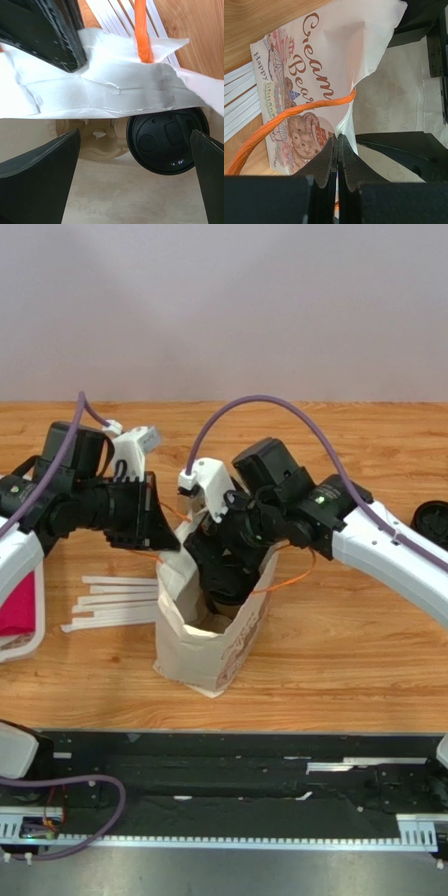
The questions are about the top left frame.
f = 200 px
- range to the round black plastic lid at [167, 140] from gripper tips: 6.4 cm.
